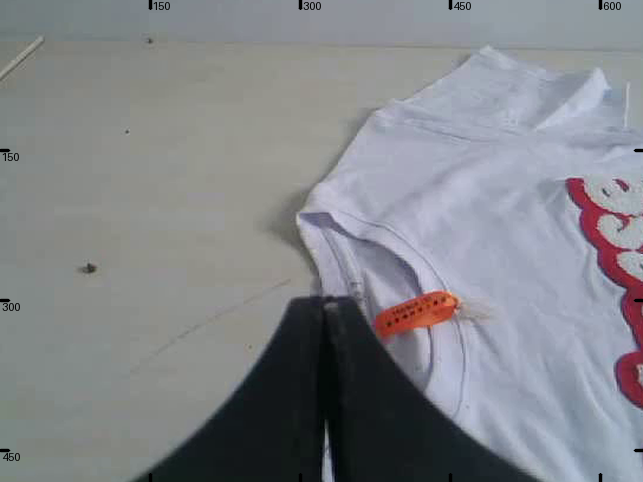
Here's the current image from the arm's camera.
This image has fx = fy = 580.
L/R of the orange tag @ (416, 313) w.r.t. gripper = right
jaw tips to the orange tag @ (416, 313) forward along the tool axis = 17.5 cm
